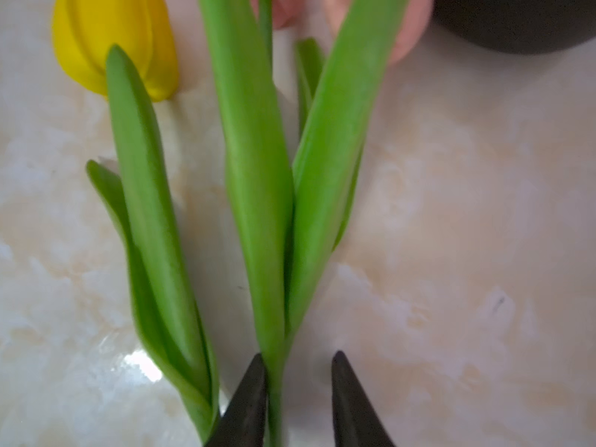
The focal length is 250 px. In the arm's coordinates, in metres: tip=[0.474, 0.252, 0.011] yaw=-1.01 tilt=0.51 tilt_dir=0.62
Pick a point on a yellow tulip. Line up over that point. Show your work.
Yellow tulip: pixel (91, 24)
Spot straight below the gripper: (296, 366)
Error right in the picture ~ -0.061 m
Error up in the picture ~ 0.107 m
Picture right, in the arm's axes = (cos(yaw), sin(yaw)) = (cos(-1.01), sin(-1.01)) = (0.532, -0.847)
Picture up, in the arm's axes = (-sin(yaw), cos(yaw)) = (0.847, 0.532)
Move = error right * picture right + error up * picture up = -0.061 * (0.532, -0.847) + 0.107 * (0.847, 0.532) = (0.058, 0.109) m
Target = tip + move = (0.474, 0.252) + (0.058, 0.109) = (0.532, 0.361) m
Length of the move = sqrt(0.058**2 + 0.109**2) = 0.123 m
Already lined up (within 0.02 m)? 0.123 >= 0.02, so no
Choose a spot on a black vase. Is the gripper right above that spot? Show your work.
Black vase: pixel (523, 27)
Spot straight below the gripper: (296, 366)
Error right in the picture ~ 0.078 m
Error up in the picture ~ 0.113 m
Picture right, in the arm's axes = (cos(yaw), sin(yaw)) = (cos(-1.01), sin(-1.01)) = (0.532, -0.847)
Picture up, in the arm's axes = (-sin(yaw), cos(yaw)) = (0.847, 0.532)
Move = error right * picture right + error up * picture up = 0.078 * (0.532, -0.847) + 0.113 * (0.847, 0.532) = (0.137, -0.006) m
Target = tip + move = (0.474, 0.252) + (0.137, -0.006) = (0.611, 0.246) m
Length of the move = sqrt(0.137**2 + (-0.006)**2) = 0.137 m
Lined up (within 0.02 m)? 0.137 >= 0.02, so no
